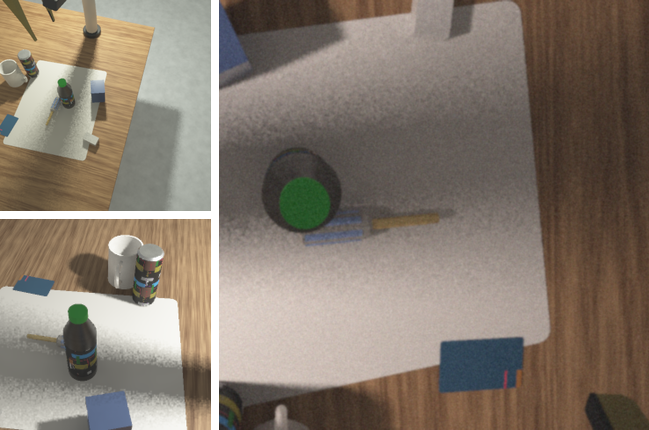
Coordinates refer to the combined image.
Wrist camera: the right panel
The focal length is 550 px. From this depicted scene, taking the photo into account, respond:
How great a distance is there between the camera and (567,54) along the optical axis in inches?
20.69

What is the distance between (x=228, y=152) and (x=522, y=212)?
27.9 cm

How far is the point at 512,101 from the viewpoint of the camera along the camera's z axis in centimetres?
51.7

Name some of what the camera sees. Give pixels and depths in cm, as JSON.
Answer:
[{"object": "bottle", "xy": [301, 192], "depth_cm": 31.7}, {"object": "card", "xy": [480, 364], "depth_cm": 55.2}, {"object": "screwdriver", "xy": [360, 227], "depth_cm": 47.1}]

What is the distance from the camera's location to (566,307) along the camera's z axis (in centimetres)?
56.9

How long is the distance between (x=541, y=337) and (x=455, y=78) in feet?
0.886

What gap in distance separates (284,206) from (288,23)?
212 millimetres

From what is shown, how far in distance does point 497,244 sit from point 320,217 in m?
0.251

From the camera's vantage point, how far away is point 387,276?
0.512 metres

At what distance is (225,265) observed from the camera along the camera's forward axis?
47.0 centimetres

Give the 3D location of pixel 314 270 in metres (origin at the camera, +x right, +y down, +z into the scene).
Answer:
(-0.109, 0.051, 0.493)

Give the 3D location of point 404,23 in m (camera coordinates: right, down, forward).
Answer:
(-0.026, -0.168, 0.479)

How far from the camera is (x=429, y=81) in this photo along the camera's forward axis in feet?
1.619

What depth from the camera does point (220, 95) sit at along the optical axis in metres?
0.447

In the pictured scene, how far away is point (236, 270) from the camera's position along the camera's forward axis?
0.473 metres
